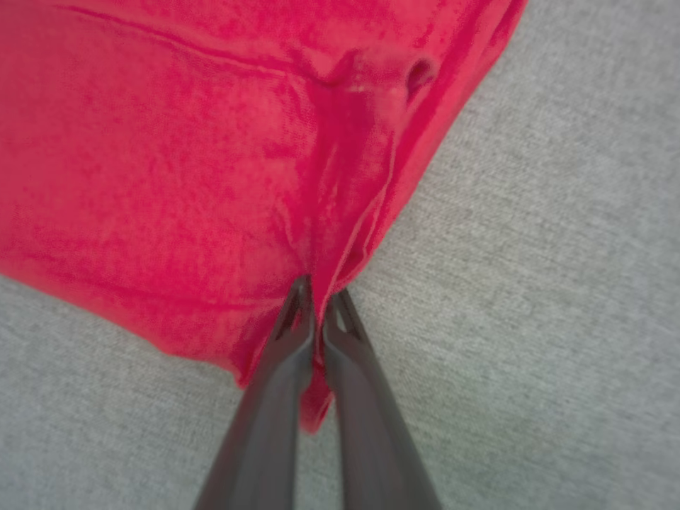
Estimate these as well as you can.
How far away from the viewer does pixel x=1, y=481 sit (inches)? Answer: 4.2
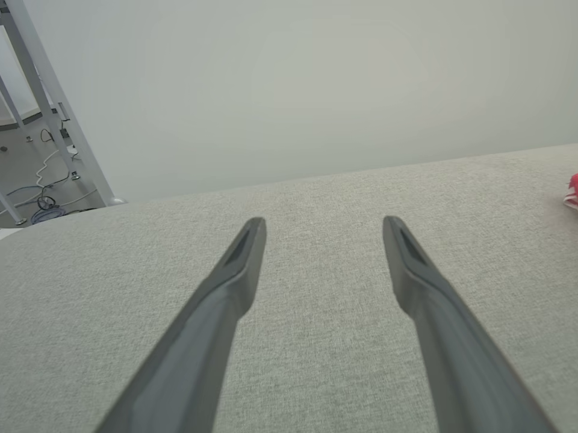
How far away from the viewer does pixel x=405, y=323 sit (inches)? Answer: 7.7
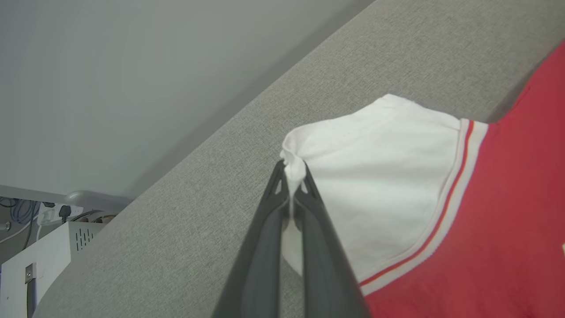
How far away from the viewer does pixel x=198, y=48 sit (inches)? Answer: 14.3
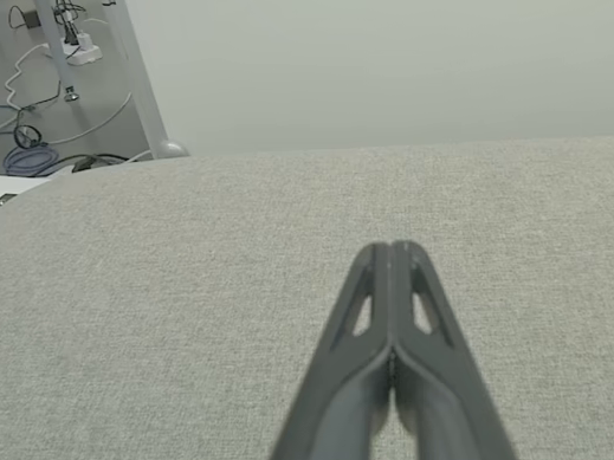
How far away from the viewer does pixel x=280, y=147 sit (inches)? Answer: 29.8
